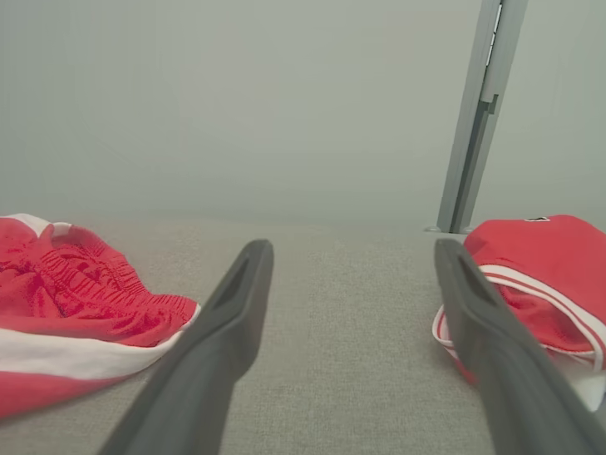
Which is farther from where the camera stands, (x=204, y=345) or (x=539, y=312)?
(x=539, y=312)

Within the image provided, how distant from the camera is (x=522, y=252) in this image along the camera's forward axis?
0.278 m

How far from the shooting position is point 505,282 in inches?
10.12

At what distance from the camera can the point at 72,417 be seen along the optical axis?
240mm

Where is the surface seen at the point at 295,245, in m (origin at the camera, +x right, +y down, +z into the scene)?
(-0.006, 0.018, 0.425)

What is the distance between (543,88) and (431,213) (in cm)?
29.1

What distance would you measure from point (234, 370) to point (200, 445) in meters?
0.016

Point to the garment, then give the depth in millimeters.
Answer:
(578,288), 258 millimeters

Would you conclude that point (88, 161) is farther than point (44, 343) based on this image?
Yes

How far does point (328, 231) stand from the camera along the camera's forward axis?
0.460 meters

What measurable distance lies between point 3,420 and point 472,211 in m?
0.724

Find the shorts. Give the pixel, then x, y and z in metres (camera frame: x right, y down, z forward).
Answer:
[37, 279], at (-0.184, 0.036, 0.310)

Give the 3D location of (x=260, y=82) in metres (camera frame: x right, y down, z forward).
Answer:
(-0.067, -0.236, 0.675)

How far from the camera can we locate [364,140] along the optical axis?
70.3 centimetres

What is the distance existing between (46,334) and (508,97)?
0.701 m

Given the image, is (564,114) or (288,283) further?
(564,114)

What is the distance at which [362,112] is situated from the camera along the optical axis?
68.2cm

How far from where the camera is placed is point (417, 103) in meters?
0.669

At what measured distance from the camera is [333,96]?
67.4 centimetres
